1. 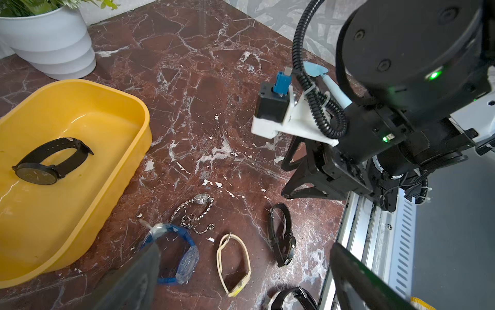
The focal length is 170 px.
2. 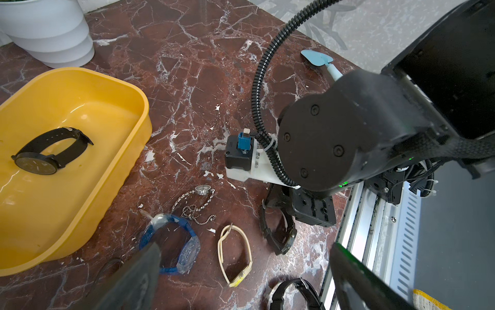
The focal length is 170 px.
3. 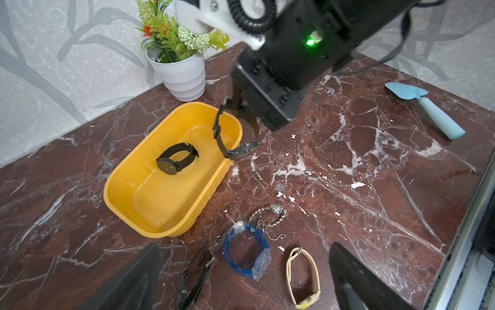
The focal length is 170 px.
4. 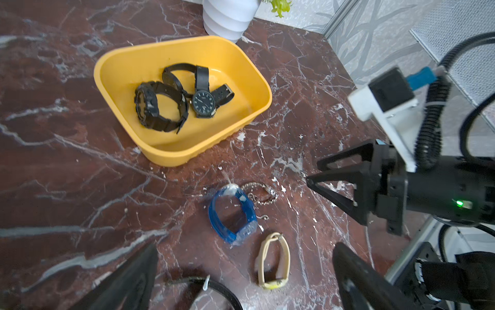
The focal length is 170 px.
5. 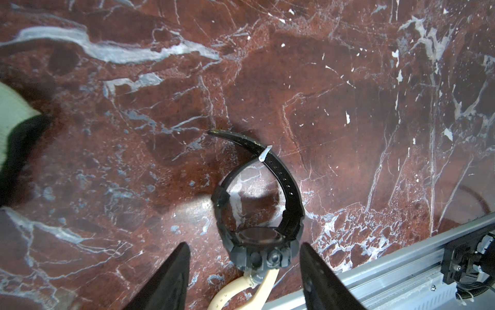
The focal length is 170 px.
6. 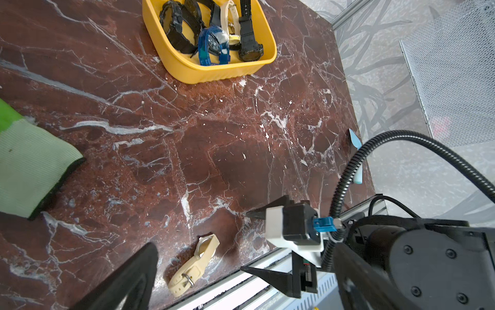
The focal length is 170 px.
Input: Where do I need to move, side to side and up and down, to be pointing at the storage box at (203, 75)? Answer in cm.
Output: 7.1 centimetres left and 6.7 centimetres up, roughly.
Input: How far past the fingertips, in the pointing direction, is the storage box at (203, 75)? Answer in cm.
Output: Around 24.8 centimetres forward.
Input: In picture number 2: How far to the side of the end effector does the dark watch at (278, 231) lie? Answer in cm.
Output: Estimate: 5.3 centimetres right.
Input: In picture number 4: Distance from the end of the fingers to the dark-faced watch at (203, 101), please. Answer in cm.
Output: The dark-faced watch at (203, 101) is 25.3 centimetres away.
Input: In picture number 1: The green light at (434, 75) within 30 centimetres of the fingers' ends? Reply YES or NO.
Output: YES
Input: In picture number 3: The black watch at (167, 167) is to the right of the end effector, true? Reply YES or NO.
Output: NO
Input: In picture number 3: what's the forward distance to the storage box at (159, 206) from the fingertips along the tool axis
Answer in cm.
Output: The storage box at (159, 206) is 18.8 centimetres ahead.
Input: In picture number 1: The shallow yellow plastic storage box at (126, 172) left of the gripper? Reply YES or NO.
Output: YES
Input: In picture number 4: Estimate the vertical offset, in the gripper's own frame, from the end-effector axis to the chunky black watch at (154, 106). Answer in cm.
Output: 3.5 centimetres up in the tool frame.
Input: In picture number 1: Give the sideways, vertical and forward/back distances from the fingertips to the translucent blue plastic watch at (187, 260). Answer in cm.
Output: Travel 7.5 centimetres left, 12.4 centimetres down and 7.7 centimetres forward.
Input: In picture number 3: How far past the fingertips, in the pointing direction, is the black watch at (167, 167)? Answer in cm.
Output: 23.0 centimetres ahead.
